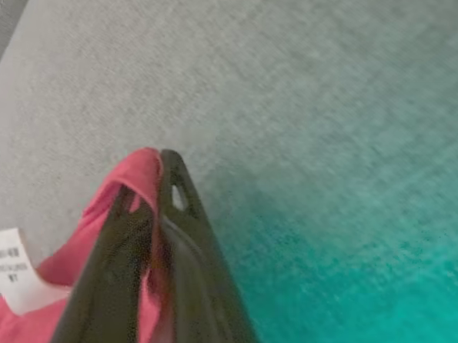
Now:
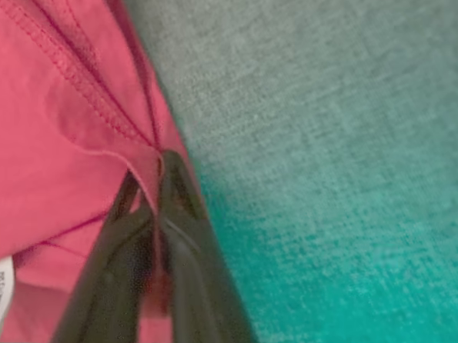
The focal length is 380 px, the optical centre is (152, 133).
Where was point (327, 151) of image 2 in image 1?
out of view
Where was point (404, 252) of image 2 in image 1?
out of view
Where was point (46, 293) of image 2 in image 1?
out of view
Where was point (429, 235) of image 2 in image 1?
out of view
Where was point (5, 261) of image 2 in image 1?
out of view
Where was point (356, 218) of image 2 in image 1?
out of view
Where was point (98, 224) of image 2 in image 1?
out of view
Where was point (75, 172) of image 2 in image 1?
out of view
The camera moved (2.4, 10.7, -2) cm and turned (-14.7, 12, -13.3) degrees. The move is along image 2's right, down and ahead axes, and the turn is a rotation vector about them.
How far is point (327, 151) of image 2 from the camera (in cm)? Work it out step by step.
In image 1: out of view, so can't triangulate
Estimated depth ≈ 8.9 cm
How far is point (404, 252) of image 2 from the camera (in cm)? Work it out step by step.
In image 1: out of view, so can't triangulate
Estimated depth ≈ 8.2 cm
